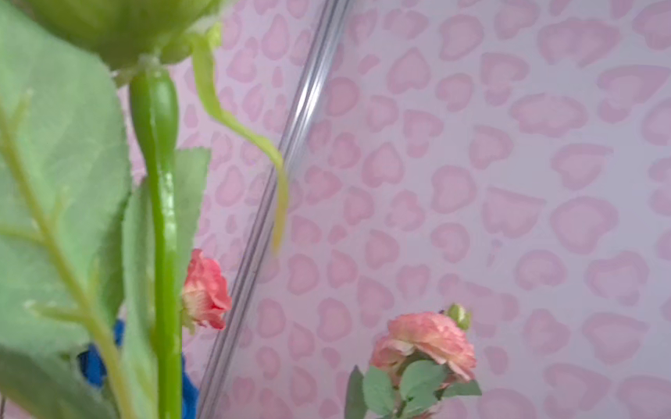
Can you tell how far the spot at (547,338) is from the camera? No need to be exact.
83 centimetres

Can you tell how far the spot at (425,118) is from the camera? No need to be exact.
96 centimetres

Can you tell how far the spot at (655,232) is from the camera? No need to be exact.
81 centimetres

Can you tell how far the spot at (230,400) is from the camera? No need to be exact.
103 centimetres

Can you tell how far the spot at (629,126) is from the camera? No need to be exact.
84 centimetres

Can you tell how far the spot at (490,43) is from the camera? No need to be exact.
93 centimetres

